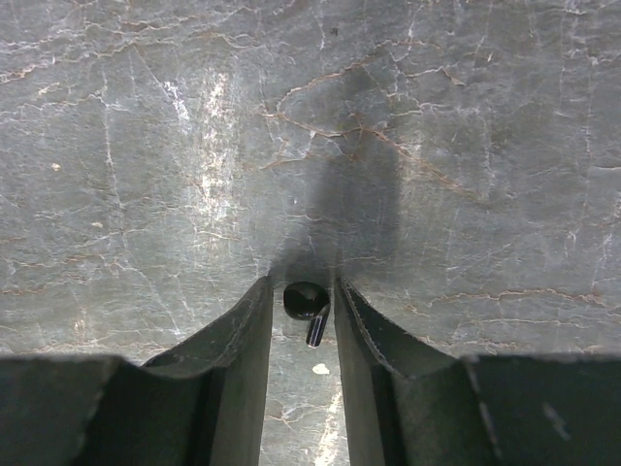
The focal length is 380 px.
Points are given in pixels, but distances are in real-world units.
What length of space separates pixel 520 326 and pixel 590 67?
0.095 metres

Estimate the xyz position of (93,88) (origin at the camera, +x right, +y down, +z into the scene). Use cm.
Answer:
(-7.6, -5.1, 13.3)

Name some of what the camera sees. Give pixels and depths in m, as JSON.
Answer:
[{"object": "black earbud", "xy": [305, 299], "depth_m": 0.150}, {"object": "white fleck", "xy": [320, 369], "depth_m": 0.168}]

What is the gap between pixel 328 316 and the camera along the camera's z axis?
0.158 metres

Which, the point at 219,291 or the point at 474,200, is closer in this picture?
the point at 474,200

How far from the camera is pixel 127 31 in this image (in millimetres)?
125

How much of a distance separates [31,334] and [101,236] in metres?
0.069

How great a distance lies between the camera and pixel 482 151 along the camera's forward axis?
0.128m

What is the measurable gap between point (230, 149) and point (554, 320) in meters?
0.141

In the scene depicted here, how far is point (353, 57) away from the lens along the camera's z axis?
122 mm

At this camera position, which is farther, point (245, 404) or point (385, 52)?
point (385, 52)

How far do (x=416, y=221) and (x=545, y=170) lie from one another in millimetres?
46

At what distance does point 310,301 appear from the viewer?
150 millimetres

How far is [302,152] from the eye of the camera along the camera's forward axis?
0.134 meters

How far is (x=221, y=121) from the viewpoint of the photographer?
133 mm

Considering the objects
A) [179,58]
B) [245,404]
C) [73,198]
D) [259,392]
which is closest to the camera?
[245,404]

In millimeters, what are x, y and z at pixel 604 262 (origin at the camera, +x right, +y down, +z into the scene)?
(108, 11, 138)

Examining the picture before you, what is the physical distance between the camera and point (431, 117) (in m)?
0.126
